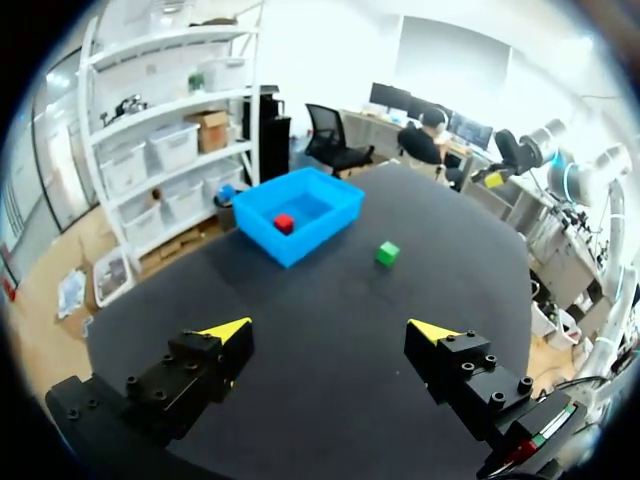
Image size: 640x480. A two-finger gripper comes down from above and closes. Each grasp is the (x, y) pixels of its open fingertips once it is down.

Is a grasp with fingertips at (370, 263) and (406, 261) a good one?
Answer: No

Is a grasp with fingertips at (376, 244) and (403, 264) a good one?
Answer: Yes

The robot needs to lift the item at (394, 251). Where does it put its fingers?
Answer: [[376, 249], [397, 264]]

